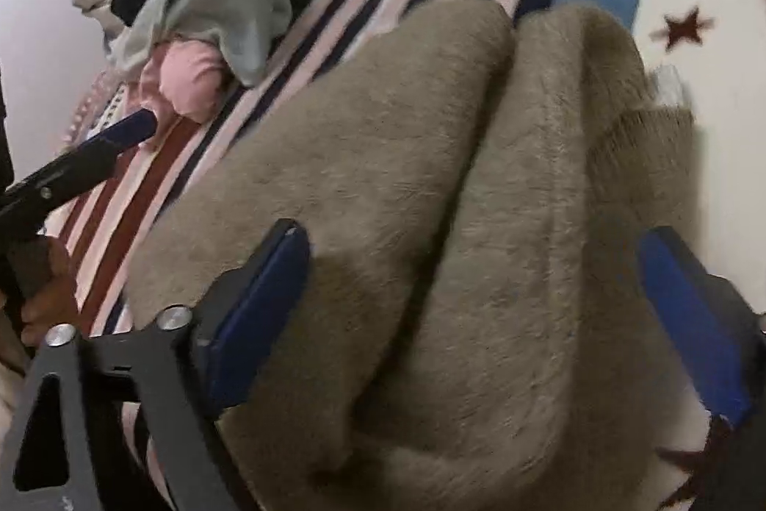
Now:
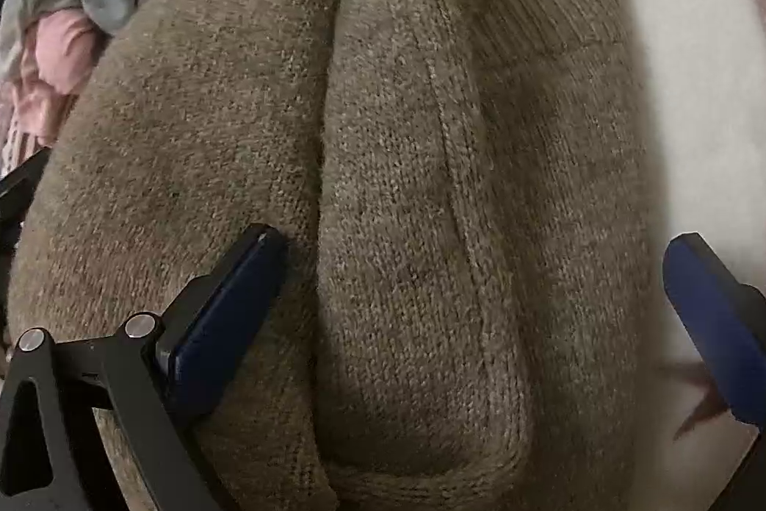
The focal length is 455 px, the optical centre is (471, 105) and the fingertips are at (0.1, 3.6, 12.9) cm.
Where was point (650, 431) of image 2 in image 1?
[643, 494]
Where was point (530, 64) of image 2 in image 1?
[616, 206]
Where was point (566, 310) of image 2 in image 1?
[603, 383]
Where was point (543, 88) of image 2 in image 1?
[621, 225]
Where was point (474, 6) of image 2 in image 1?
[590, 143]
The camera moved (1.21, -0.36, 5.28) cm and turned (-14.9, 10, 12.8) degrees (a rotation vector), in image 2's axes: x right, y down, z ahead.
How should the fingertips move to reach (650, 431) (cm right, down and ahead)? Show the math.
Match in image 1: (643, 494)
Lens distortion: too large to triangulate
Estimated depth ≈ 11.1 cm
Right of the camera ≈ 5.8 cm
Down from the camera ≈ 10.6 cm
From the fingertips = (right, down, depth) - fingertips = (5.8, 10.6, 11.1) - (0.1, 3.6, 12.9) = (5.7, 7.0, -1.8) cm
Between the fingers? no
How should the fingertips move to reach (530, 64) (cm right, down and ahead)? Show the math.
Match in image 1: (616, 206)
Lens distortion: small
With the camera's turn undone = (616, 206) rotated by (14.9, -10, -12.8) degrees = (536, 61)
Parallax in x = 536 - 530 = 6 px, too small to triangulate
Estimated depth ≈ 13.8 cm
Right of the camera = (x - centre x) · depth / focal length = (530 - 471) · 13.8 / 455 = 1.8 cm
Down from the camera = (y - centre y) · depth / focal length = (64 - 105) · 13.8 / 455 = -1.2 cm
From the fingertips = (right, down, depth) - fingertips = (1.8, -1.2, 13.8) - (0.1, 3.6, 12.9) = (1.7, -4.8, 0.9) cm
Between the fingers? no
